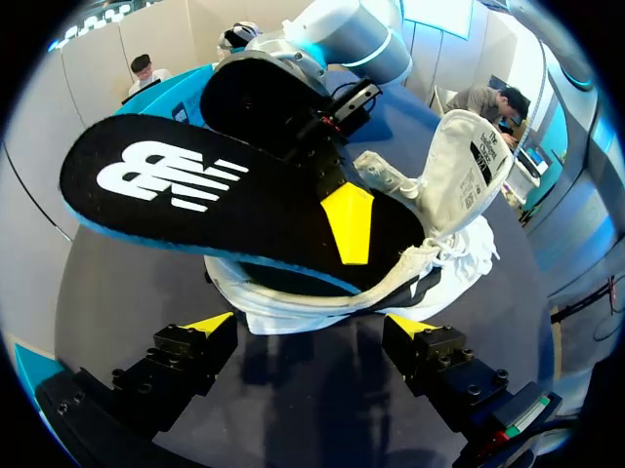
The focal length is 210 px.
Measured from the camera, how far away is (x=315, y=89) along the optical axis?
0.391 feet

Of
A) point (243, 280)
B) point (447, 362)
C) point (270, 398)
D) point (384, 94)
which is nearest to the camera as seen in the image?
point (447, 362)

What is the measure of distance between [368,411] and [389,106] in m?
0.616

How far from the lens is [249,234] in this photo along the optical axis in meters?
0.072

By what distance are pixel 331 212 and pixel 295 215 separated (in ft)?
0.072

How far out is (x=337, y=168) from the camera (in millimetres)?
106

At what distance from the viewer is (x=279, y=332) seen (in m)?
0.170

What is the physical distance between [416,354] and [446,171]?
11.5 cm

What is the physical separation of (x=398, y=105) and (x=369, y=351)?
23.20 inches

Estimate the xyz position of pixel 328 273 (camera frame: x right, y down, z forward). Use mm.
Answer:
(8, 15, 90)

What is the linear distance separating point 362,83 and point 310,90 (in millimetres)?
36

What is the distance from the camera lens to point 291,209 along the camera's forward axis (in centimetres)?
9.2

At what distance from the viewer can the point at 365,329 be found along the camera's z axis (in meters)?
0.178

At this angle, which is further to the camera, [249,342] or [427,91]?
[427,91]

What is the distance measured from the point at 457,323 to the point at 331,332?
0.467 ft

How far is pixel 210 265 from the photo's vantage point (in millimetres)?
121

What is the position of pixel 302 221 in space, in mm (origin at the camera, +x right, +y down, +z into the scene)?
(-4, -8, 93)

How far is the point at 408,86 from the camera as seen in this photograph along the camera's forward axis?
4.763ft

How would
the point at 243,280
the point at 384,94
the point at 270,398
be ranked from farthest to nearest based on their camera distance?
the point at 384,94 → the point at 270,398 → the point at 243,280

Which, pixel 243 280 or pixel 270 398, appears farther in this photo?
pixel 270 398

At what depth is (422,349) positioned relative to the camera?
6.6 cm

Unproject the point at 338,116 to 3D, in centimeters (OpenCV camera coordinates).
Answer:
(1.9, -8.4, 12.2)

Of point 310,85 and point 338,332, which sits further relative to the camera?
point 338,332
